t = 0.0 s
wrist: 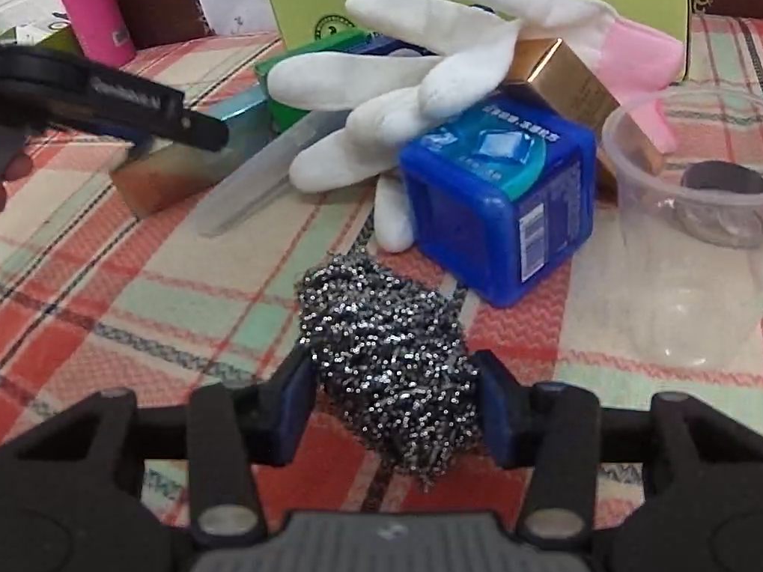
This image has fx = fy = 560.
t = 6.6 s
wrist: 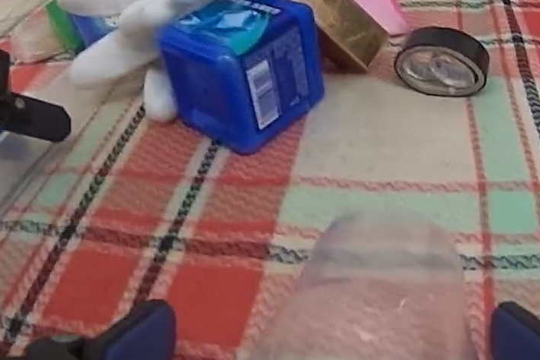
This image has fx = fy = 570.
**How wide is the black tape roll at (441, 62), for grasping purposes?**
4.6 centimeters.

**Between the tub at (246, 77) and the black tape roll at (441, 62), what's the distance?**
9.7 centimeters.

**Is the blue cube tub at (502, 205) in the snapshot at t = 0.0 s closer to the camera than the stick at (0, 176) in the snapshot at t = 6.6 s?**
Yes.

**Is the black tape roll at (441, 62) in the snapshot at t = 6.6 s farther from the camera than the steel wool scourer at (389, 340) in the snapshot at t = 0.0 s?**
Yes.

